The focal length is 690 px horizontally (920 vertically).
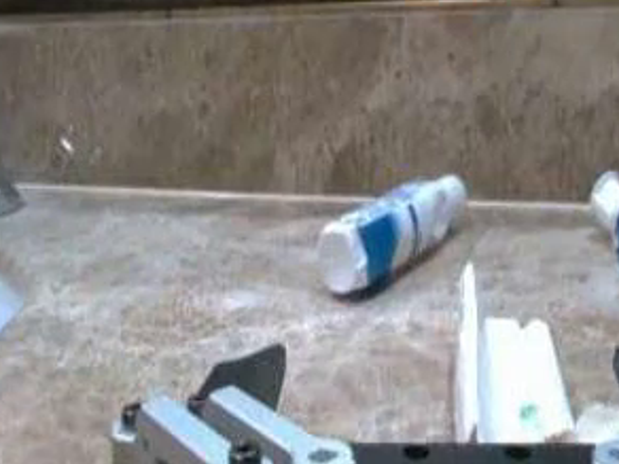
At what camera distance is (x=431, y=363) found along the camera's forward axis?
362 mm

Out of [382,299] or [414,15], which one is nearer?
[382,299]

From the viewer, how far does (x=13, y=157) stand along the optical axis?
0.73 m

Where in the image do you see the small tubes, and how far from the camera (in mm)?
[393, 232], 446 mm

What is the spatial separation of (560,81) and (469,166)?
0.09 metres

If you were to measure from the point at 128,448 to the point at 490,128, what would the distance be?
443 millimetres

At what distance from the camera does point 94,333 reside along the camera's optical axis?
0.43m

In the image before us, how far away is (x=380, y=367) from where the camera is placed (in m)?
0.36

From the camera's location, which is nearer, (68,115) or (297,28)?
(297,28)

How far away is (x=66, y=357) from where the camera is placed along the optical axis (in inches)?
16.30

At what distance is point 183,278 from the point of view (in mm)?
495

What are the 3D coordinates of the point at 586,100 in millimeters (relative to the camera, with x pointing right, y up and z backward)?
(220, 77, -524)

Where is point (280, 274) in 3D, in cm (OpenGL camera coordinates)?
(-1.8, -2.1, -48.3)

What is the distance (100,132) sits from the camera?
0.69m

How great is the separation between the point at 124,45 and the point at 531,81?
14.68 inches

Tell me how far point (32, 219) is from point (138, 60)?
0.451 ft

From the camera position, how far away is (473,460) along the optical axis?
0.14 meters
